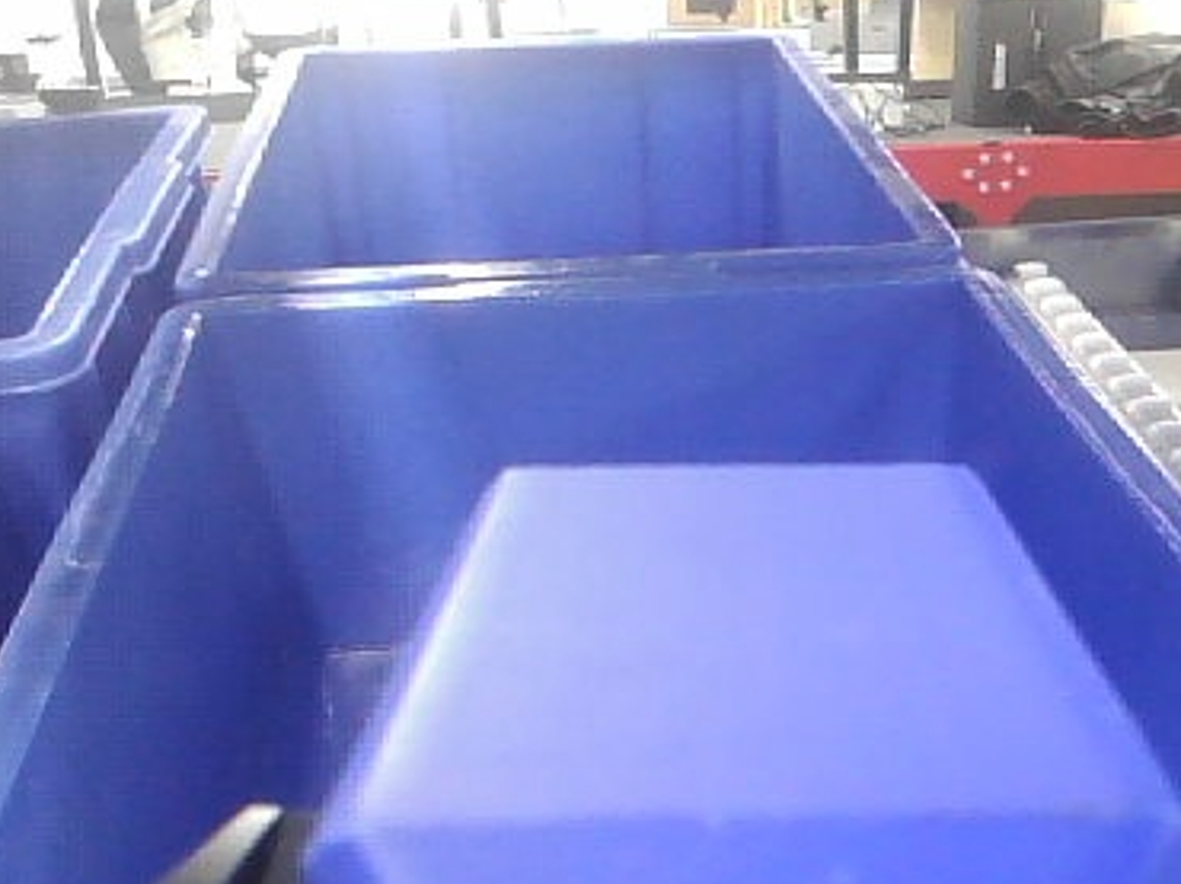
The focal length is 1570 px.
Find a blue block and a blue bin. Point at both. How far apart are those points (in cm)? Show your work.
Blue block: pixel (751, 780), depth ≈ 7.9 cm
Blue bin: pixel (700, 154), depth ≈ 107.9 cm
Gap in the image plane ≈ 31.2 cm
Depth gap = 107.9 − 7.9 = 100.0 cm
Straight-line distance = √(gap in the image plane² + depth gap²) = √(31.2² + 100.0²) = 104.8 cm
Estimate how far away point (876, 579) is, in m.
0.10
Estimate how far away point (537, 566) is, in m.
0.11
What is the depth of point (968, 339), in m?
0.67
